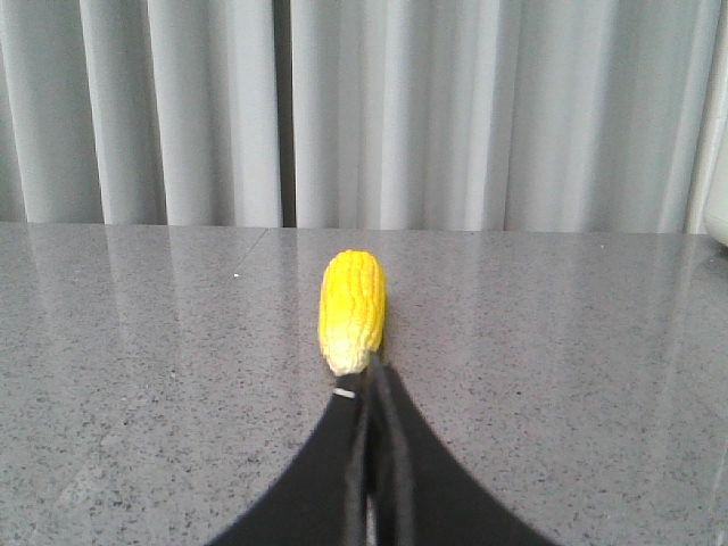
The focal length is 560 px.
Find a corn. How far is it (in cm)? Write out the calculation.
Position in the image: (355, 283)
Edge pixels: (320, 312), (385, 312)
Span in the image = 385 - 320 = 65 px
Physical span ≈ 4.6 cm
Distance from the camera = focal length * physical span / span in the image = 560 * 4.6 / 65 = 39.6 cm
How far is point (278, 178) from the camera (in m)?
0.749
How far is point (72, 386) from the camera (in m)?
0.356
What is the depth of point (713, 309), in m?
0.487
